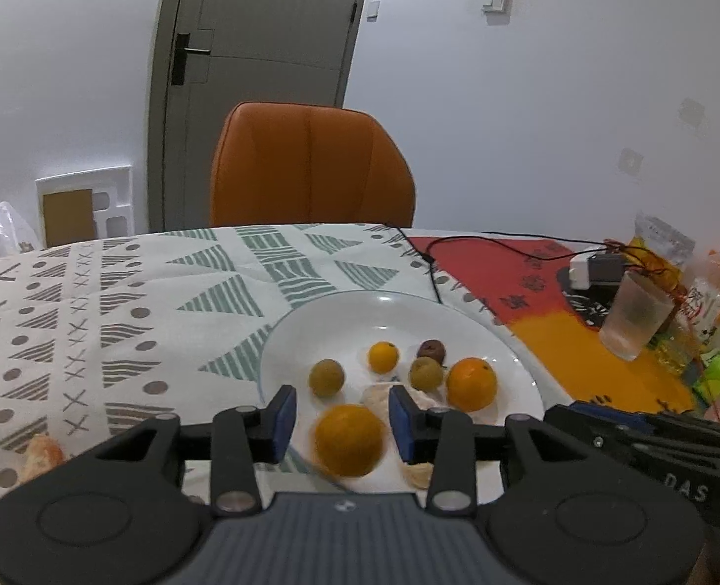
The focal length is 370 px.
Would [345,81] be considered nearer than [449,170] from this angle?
No

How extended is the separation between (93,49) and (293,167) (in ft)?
3.81

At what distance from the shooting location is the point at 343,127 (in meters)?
0.77

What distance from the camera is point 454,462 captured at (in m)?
0.07

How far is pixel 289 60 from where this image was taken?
1368mm

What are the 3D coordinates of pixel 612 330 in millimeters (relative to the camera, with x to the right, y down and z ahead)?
(343, 48, 412)

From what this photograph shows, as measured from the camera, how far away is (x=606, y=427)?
0.13 meters

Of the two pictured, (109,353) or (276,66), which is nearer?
(109,353)

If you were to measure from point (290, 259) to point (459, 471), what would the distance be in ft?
1.19

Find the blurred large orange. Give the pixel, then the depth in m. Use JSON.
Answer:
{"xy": [348, 440], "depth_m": 0.128}

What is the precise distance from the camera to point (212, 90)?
1.28 metres

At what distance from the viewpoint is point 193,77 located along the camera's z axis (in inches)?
47.74

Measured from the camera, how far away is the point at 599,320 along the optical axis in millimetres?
478

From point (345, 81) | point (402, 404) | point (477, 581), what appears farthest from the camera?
point (345, 81)

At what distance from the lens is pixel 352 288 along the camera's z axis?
38.9 centimetres

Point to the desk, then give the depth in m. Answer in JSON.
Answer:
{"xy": [100, 322], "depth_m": 0.261}

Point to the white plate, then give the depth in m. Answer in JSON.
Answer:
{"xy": [397, 298], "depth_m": 0.323}

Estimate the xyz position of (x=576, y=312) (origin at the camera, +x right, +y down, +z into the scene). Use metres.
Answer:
(0.326, 0.026, 0.485)

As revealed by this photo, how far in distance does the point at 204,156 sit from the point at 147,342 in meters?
1.42

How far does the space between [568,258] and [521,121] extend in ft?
1.34
